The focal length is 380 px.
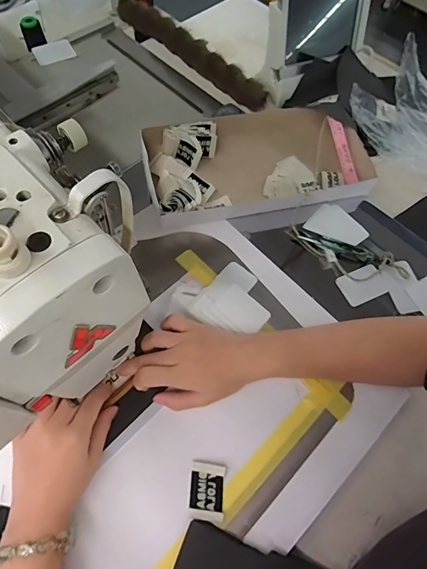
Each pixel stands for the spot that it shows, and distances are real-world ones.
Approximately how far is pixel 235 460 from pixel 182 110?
0.606m

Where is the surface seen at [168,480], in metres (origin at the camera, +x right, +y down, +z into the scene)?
(-0.045, 0.193, 0.382)

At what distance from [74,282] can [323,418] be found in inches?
13.16

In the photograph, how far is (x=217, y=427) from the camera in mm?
414

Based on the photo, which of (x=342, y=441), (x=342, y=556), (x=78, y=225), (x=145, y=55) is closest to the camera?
(x=78, y=225)

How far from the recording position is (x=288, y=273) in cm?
49.7

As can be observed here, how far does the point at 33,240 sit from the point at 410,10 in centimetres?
273.4

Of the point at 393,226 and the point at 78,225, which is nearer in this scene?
the point at 78,225

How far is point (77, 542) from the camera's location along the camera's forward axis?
1.169 ft

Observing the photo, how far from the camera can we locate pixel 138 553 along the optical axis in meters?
0.356

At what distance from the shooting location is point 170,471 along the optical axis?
386mm

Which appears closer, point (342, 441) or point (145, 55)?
point (342, 441)

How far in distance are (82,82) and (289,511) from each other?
0.602 meters

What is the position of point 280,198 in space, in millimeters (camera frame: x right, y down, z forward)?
(92, -120, 525)

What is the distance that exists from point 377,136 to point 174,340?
0.438 m

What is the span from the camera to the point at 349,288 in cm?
49.1

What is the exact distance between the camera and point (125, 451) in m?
0.384

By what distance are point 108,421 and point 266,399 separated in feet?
0.567

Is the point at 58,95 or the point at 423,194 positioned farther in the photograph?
the point at 423,194

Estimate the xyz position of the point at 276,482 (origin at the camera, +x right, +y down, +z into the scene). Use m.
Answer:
(0.064, 0.202, 0.400)

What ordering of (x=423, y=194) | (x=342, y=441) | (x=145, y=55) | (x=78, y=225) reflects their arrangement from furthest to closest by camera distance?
(x=145, y=55)
(x=423, y=194)
(x=342, y=441)
(x=78, y=225)

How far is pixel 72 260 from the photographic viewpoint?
0.193m

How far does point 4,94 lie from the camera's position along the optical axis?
513 millimetres
